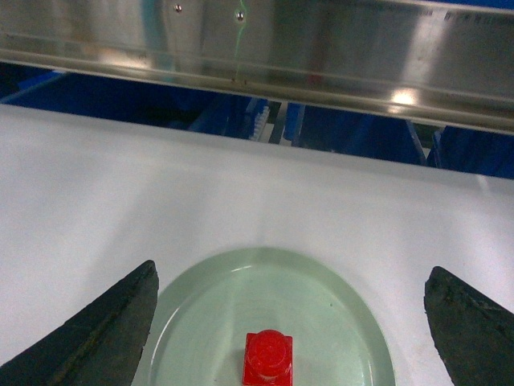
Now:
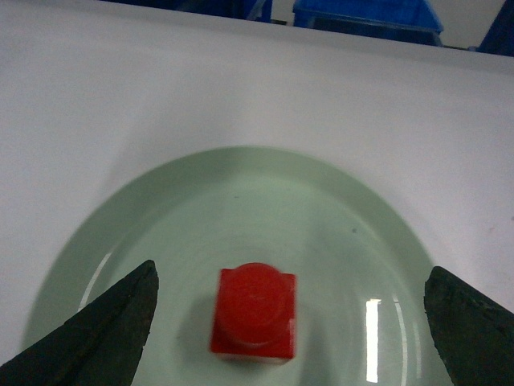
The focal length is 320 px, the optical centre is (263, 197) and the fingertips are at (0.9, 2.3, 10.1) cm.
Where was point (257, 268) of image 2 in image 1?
[270, 333]
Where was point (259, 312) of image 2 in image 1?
[271, 358]
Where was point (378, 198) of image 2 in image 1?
[347, 283]
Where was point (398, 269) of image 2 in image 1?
[360, 332]
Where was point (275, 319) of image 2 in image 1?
[281, 363]
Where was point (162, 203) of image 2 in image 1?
[203, 284]
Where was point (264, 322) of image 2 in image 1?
[275, 364]
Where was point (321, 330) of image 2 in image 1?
[309, 372]
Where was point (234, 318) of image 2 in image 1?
[258, 361]
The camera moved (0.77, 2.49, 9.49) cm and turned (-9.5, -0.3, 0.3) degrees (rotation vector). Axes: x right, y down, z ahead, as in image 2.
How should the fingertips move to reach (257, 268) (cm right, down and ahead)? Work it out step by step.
Match in image 1: (270, 333)
Lens distortion: small
Without the rotation = (270, 333) rotated by (9.5, 0.3, -0.3) degrees = (272, 274)
Parallax in x = 272 - 257 = 15 px
Pixels from centre = 272 - 263 = 9 px
Depth = (focal length * move right - pixels from centre * move ahead) / parallax = (320 * 0.77 - 9 * 9.49) / 15 = (246.4 - 85.41) / 15 = 160.99 / 15 = 10.7 cm
Right of the camera = (x - centre x) * depth / focal length = (257 - 263) * 10.7 / 320 = -0.2 cm
Down from the camera = (y - centre y) * depth / focal length = (268 - 197) * 10.7 / 320 = 2.4 cm
From the fingertips = (right, down, depth) - fingertips = (-0.2, 2.4, 10.7) - (0.9, 2.3, 10.1) = (-1.1, 0.1, 0.6) cm
Would closing now pinch that exact spot? yes
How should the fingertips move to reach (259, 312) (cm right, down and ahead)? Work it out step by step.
Match in image 1: (271, 358)
Lens distortion: small, but the shift is too small to rely on once the turn is undone
Depth ≈ 9.8 cm
Right of the camera = (x - centre x) * depth / focal length = (259 - 263) * 9.8 / 320 = -0.1 cm
Down from the camera = (y - centre y) * depth / focal length = (312 - 197) * 9.8 / 320 = 3.5 cm
From the fingertips = (right, down, depth) - fingertips = (-0.1, 3.5, 9.8) - (0.9, 2.3, 10.1) = (-1.0, 1.2, -0.3) cm
Would closing now pinch that exact spot? yes
